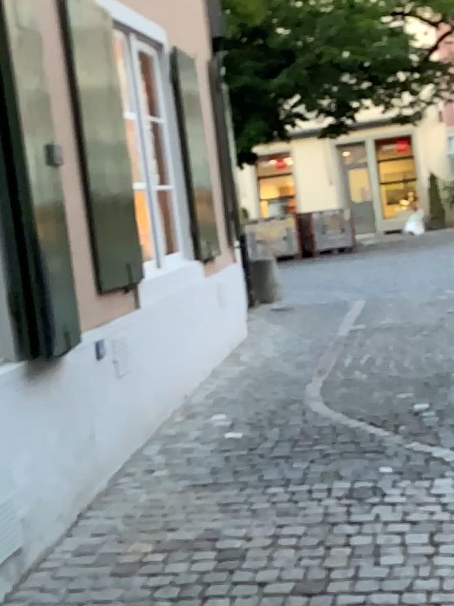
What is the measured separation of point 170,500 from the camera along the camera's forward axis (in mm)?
4788

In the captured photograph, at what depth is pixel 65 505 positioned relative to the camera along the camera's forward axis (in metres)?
4.65

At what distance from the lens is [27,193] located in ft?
14.4

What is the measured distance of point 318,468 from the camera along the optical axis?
16.4 feet

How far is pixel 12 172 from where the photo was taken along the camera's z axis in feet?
14.0

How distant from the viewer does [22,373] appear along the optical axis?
4.32 metres

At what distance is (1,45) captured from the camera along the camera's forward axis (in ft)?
13.9
